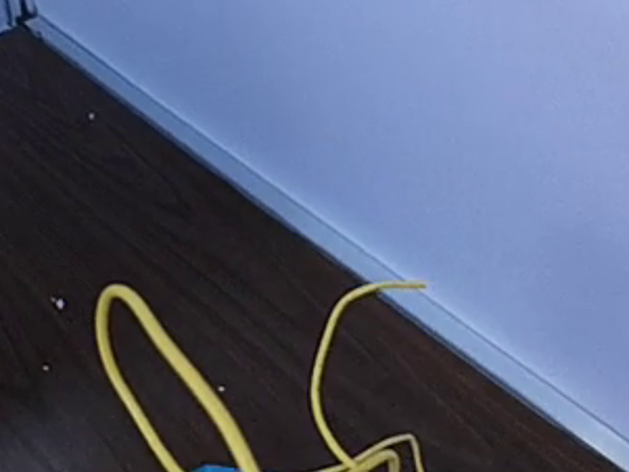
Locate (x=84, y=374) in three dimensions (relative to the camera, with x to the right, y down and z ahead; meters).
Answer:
(-0.155, 0.096, 0.460)

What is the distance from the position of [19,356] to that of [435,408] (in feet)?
0.946

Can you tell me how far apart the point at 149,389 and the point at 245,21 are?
0.277m

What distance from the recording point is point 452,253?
1.626 ft

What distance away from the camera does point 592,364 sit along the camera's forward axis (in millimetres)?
453

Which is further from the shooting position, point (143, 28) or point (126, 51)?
point (126, 51)

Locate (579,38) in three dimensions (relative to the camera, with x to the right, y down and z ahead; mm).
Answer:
(137, -99, 336)

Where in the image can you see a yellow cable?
(205, 414)

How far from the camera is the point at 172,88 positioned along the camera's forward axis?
64.5 centimetres

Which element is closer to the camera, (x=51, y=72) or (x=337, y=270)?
(x=337, y=270)

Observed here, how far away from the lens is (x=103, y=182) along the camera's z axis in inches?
22.75

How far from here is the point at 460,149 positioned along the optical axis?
0.438 m

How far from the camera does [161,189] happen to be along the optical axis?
57.8cm

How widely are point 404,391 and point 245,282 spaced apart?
142 millimetres

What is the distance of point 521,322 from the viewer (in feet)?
1.581

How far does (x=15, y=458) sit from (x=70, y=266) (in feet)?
0.528

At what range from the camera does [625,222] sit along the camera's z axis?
377 millimetres

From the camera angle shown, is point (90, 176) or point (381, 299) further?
point (90, 176)
